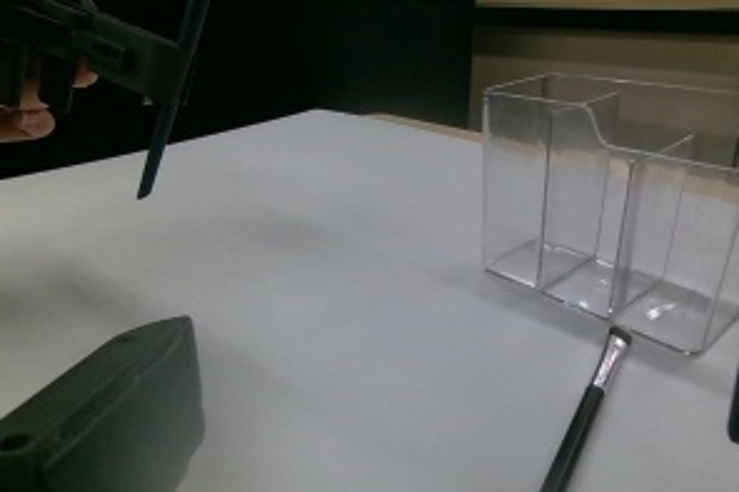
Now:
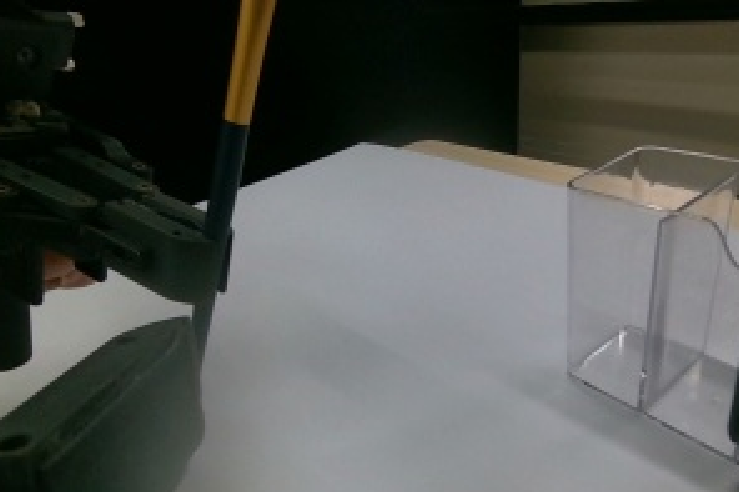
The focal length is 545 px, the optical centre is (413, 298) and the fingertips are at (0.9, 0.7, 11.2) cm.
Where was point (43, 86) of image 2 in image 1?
out of view
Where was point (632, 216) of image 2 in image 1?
[531, 119]
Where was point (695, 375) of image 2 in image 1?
[585, 269]
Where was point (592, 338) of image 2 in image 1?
[504, 247]
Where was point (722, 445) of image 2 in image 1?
[600, 311]
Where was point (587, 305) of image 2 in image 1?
[500, 219]
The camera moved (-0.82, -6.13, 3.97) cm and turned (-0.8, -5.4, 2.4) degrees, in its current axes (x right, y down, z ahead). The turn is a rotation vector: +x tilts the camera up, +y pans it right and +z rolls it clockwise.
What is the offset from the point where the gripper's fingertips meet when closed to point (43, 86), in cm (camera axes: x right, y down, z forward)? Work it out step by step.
Match in image 1: out of view, so can't triangulate
Depth ≈ 20.9 cm
Right of the camera ≈ -14.4 cm
Down from the camera ≈ -8.3 cm
Offset = (right, down, depth) - fingertips = (-14.4, -8.3, 20.9) - (0.9, 0.7, 11.2) = (-15.3, -9.0, 9.7) cm
If I closed now, would that point be between the fingertips? no
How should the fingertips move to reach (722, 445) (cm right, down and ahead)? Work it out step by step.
Match in image 1: (600, 311)
Lens distortion: small
Without the rotation = (600, 311) rotated by (0.8, 5.4, -2.4) degrees = (660, 294)
Disparity in y = 294 - 445 = -151 px
Pixels from centre = 294 - 298 = -4 px
Depth = (focal length · move down - pixels from centre · move ahead) / disparity = (545 · (-6.13) - (-4) · 3.97) / (-151) = (-3340.85 - (-15.88)) / (-151) = -3324.97 / (-151) = 22.0 cm
Right of the camera = (x - centre x) · depth / focal length = (722 - 413) · 22.0 / 545 = 12.5 cm
Down from the camera = (y - centre y) · depth / focal length = (445 - 298) · 22.0 / 545 = 5.9 cm
Offset = (right, down, depth) - fingertips = (12.5, 5.9, 22.0) - (0.9, 0.7, 11.2) = (11.6, 5.2, 10.8) cm
If I closed now, would that point be between the fingertips? no
